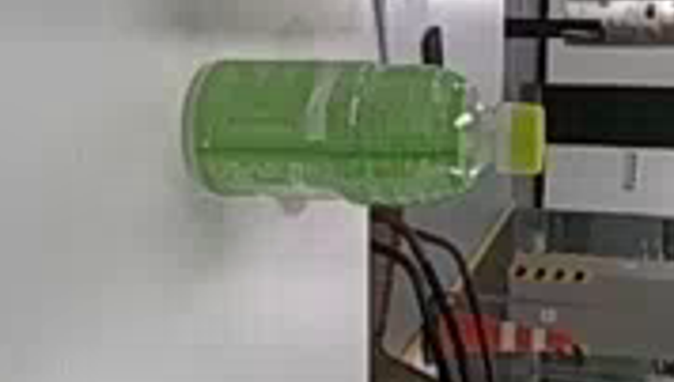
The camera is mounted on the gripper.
<question>What's the distance from my viewpoint to pixel (668, 130)?
A) 12.079 m
B) 6.347 m</question>
<answer>B</answer>
<question>Pixel (149, 353) is it farther from camera than pixel (58, 24)?
A) No
B) Yes</question>
<answer>B</answer>
<question>How far is pixel (58, 24) away from pixel (119, 134)?
A) 0.015 m
B) 0.028 m
C) 0.053 m</question>
<answer>C</answer>
<question>Where along the depth axis is pixel (179, 304), counting from the camera?
A) 2.664 m
B) 0.723 m
C) 1.388 m
D) 0.377 m</question>
<answer>D</answer>
<question>In this picture, how far from the camera is pixel (138, 247)?
A) 0.201 m
B) 0.343 m</question>
<answer>B</answer>
<question>Distance of pixel (123, 69) from the lens?
A) 0.867 m
B) 1.416 m
C) 0.530 m
D) 0.324 m</question>
<answer>D</answer>
<question>please estimate depth for pixel (119, 134)
A) 0.082 m
B) 0.324 m
C) 0.163 m</question>
<answer>B</answer>
<question>How much distance lies between pixel (138, 247) and pixel (149, 353), point to point?
A) 0.023 m
B) 0.032 m
C) 0.016 m
D) 0.047 m</question>
<answer>D</answer>
